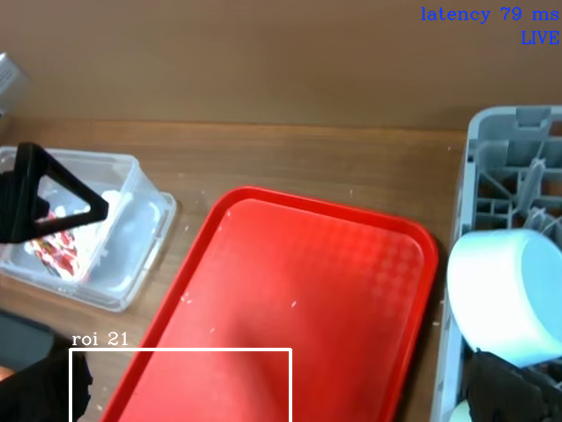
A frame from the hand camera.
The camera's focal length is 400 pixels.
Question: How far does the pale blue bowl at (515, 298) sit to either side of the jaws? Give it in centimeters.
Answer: Right by 17.2 centimetres

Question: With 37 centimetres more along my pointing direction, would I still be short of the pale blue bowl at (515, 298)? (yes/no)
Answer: No

